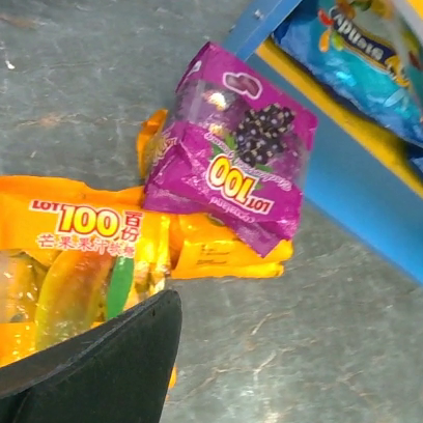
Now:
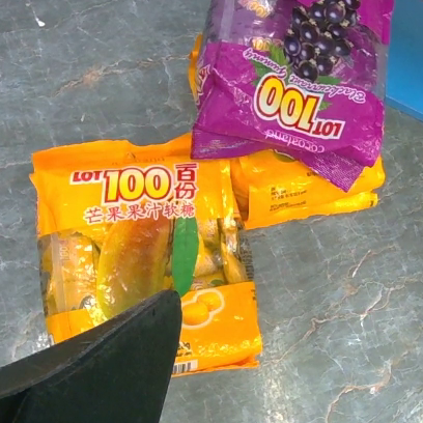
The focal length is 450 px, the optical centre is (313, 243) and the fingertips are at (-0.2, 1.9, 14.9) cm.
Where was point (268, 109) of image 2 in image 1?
[216, 181]
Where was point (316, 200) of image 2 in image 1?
[235, 262]
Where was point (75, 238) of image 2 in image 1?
[20, 259]
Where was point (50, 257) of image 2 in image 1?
out of view
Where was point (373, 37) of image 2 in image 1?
[301, 144]
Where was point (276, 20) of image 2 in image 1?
[229, 115]
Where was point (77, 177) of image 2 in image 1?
[36, 205]
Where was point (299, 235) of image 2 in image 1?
[211, 292]
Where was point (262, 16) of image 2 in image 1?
[220, 109]
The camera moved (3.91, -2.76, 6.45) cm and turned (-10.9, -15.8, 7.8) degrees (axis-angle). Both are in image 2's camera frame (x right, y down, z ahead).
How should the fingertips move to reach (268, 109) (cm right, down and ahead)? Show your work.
Same point in image 1: (216, 181)
Lens distortion: small
Without the rotation = (216, 181) rotated by (10.9, 15.8, -7.8) degrees = (327, 98)
Shift in x = 327 - 268 = 59 px
Pixels from centre = 327 - 313 = 14 px
Depth = (focal length * move right - pixels from centre * move ahead) / shift = (450 * 3.91 - 14 * 6.45) / 59 = (1759.5 - 90.3) / 59 = 1669.2 / 59 = 28.3 cm
Right of the camera = (x - centre x) * depth / focal length = (268 - 313) * 28.3 / 450 = -2.8 cm
Down from the camera = (y - centre y) * depth / focal length = (109 - 243) * 28.3 / 450 = -8.4 cm
Offset = (right, down, depth) - fingertips = (-2.8, -8.4, 28.3) - (-0.2, 1.9, 14.9) = (-2.6, -10.3, 13.4) cm
Would the fingertips close on that exact spot? no
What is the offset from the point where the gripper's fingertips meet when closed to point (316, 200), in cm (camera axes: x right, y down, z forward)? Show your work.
Same point in image 1: (235, 262)
Lens distortion: small
Without the rotation = (235, 262) rotated by (10.9, 15.8, -7.8) degrees = (357, 178)
Shift in x = 357 - 316 = 41 px
Pixels from centre = 357 - 313 = 44 px
Depth = (focal length * move right - pixels from centre * move ahead) / shift = (450 * 3.91 - 44 * 6.45) / 41 = (1759.5 - 283.8) / 41 = 1475.7 / 41 = 36.0 cm
Right of the camera = (x - centre x) * depth / focal length = (316 - 313) * 36.0 / 450 = 0.2 cm
Down from the camera = (y - centre y) * depth / focal length = (200 - 243) * 36.0 / 450 = -3.4 cm
Offset = (right, down, depth) - fingertips = (0.2, -3.4, 36.0) - (-0.2, 1.9, 14.9) = (0.4, -5.3, 21.1) cm
Would the fingertips close on that exact spot? no
